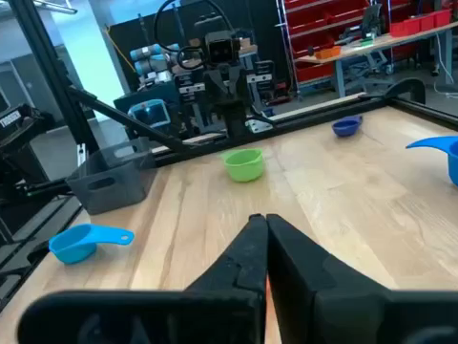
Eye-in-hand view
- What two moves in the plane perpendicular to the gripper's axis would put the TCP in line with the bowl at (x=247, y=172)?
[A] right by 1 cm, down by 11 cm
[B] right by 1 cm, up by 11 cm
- [A] right by 1 cm, down by 11 cm
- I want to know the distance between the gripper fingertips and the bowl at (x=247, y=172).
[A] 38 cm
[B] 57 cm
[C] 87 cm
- [A] 38 cm
